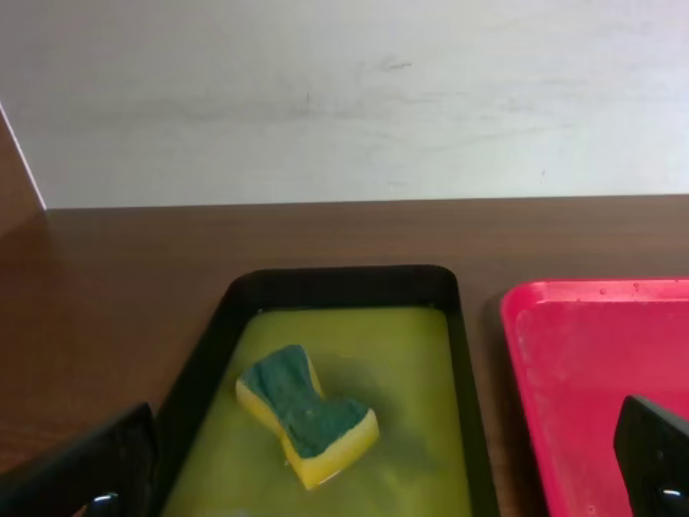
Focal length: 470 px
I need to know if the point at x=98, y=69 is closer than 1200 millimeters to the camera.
Yep.
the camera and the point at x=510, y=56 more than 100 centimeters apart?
Nope.
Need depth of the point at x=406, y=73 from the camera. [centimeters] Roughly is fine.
The camera is 54 centimeters from the point at x=406, y=73.
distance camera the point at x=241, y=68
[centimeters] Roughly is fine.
Maybe 57 centimeters.
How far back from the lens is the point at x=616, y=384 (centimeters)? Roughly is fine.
Somewhere near 30 centimeters.
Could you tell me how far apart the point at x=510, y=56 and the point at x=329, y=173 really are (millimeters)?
About 261 millimeters apart.
